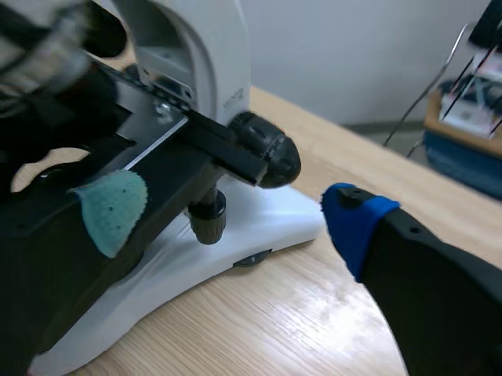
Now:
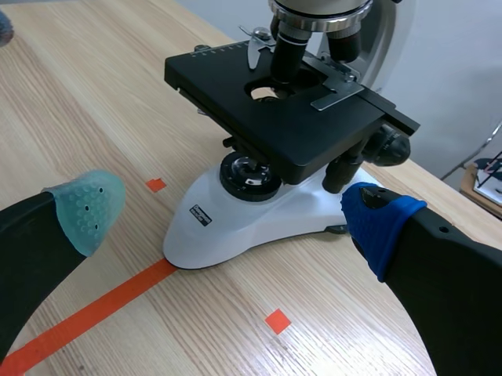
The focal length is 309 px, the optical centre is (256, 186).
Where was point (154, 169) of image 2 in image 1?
hidden
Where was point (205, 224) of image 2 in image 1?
hidden
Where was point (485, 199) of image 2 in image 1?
[452, 129]
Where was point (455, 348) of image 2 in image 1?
on the gripper
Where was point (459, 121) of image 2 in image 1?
[415, 45]
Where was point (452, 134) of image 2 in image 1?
[411, 61]
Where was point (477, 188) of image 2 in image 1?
[442, 119]
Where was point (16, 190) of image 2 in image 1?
out of view
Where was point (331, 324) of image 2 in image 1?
out of view
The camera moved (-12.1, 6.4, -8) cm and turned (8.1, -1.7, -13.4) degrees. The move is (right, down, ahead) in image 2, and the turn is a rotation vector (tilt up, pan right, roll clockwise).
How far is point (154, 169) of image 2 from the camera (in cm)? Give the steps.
Same point in image 1: hidden, so can't triangulate
Estimated depth ≈ 40.4 cm
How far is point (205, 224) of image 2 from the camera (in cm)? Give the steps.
Same point in image 1: hidden, so can't triangulate
Estimated depth ≈ 29.7 cm
